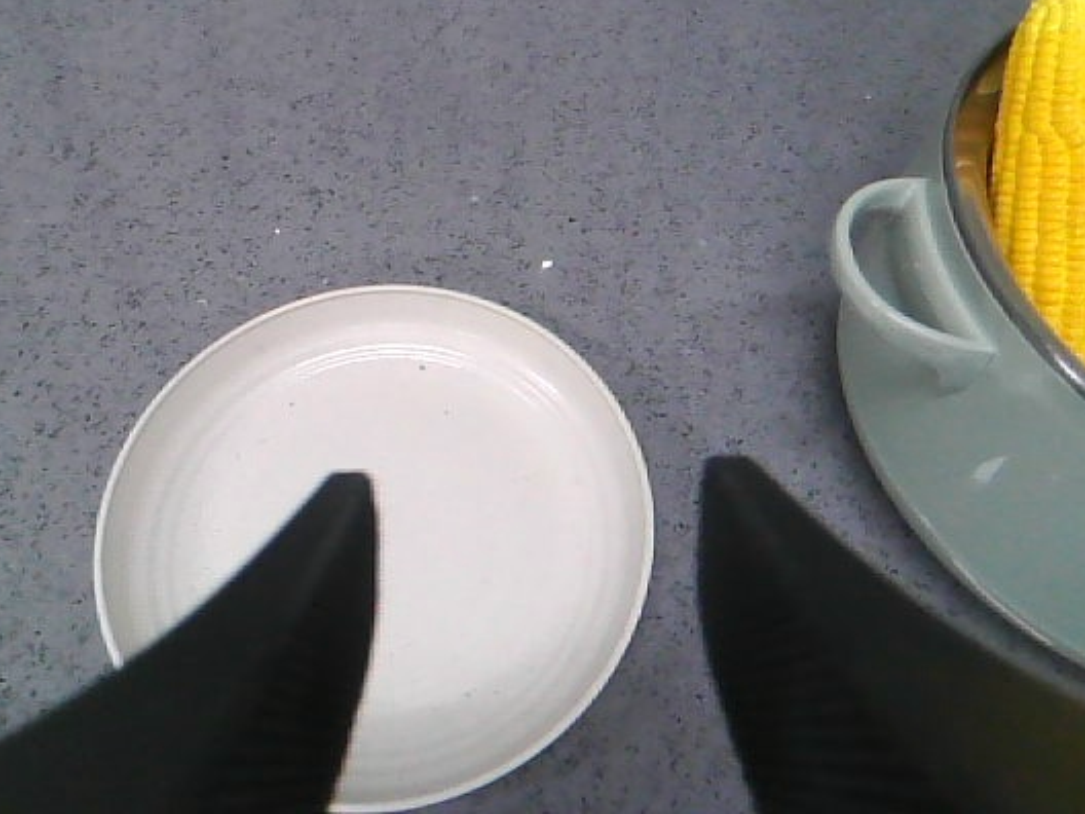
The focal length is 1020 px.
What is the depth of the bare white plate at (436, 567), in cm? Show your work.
True span ≈ 19.4 cm
Edges: (166, 387), (605, 680)
Apparent span = √((605 - 166)² + (680 - 387)²) = 528 px
Depth = focal length · true span / apparent span = 1020 · 19.4 / 528 = 37.5 cm
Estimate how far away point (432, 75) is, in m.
0.547
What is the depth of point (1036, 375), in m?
0.295
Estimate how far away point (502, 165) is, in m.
0.508
